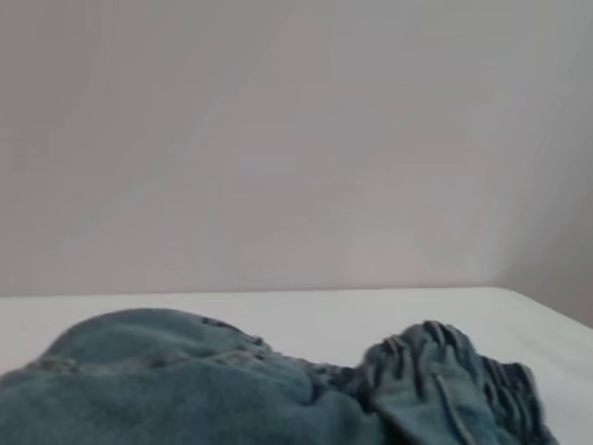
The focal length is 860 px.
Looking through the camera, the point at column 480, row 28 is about 648 mm away.
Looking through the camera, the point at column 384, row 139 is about 624 mm away.
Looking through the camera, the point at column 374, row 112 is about 602 mm away.
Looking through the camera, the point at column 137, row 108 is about 456 mm away.
